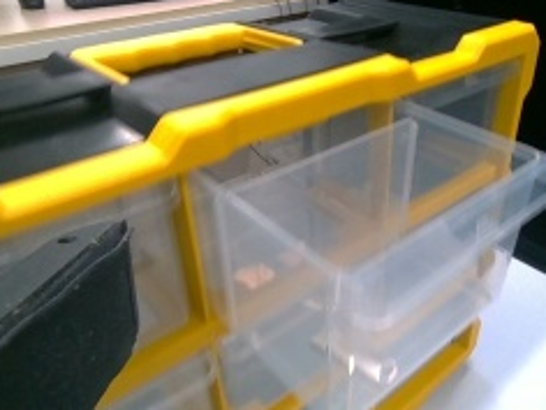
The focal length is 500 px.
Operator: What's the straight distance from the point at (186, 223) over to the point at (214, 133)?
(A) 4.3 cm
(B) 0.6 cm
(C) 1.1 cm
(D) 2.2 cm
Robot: A
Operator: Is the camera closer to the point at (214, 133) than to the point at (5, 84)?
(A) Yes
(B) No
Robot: A
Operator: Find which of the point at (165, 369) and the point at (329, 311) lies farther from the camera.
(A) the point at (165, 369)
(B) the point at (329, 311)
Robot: A
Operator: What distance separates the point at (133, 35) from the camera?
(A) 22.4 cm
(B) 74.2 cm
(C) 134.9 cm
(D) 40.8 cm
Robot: C
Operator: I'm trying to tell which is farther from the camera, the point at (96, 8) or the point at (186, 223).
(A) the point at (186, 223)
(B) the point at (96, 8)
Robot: B
